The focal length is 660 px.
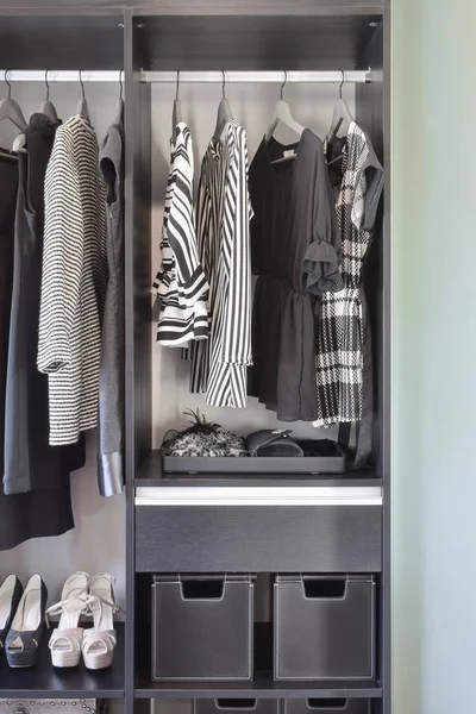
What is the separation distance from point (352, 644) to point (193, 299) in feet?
3.00

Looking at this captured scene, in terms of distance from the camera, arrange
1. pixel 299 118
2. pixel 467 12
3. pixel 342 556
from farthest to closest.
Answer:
pixel 299 118
pixel 342 556
pixel 467 12

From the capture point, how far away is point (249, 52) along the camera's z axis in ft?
5.79

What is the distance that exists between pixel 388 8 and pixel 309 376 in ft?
2.90

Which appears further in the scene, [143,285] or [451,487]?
[143,285]

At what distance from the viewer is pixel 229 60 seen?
1812 millimetres

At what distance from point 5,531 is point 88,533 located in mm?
422

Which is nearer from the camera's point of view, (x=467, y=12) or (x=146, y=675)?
(x=467, y=12)

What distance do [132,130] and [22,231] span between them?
0.35 metres

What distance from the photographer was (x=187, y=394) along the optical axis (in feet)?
6.59

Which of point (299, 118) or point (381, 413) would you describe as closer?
point (381, 413)

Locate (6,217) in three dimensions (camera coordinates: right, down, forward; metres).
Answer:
(-0.57, -0.34, 1.62)

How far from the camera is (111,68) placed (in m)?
1.90

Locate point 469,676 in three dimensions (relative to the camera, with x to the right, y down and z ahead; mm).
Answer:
(469, 648, 1338)

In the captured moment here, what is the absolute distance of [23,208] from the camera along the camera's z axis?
1.54 meters

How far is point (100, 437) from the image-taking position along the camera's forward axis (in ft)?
5.12

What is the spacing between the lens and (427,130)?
1.59 m

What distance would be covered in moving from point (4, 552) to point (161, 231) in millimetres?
1102

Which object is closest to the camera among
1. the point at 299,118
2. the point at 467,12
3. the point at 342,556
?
the point at 467,12

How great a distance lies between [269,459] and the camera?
1633 millimetres

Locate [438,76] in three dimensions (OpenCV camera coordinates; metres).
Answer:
(0.46, -0.64, 1.51)

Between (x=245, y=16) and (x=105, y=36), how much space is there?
1.23 feet

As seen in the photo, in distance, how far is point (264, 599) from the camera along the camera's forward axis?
1.98m
